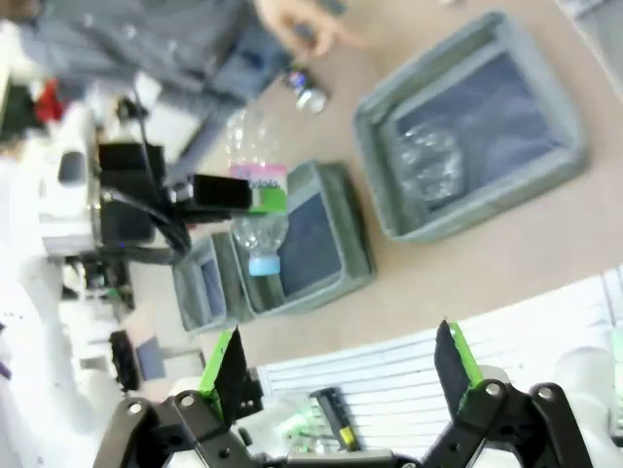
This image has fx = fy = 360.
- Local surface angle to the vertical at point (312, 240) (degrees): 90 degrees
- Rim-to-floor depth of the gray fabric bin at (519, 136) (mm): 75 millimeters
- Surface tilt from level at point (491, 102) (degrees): 0 degrees
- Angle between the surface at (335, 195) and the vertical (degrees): 1 degree
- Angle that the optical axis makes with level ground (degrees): 43 degrees
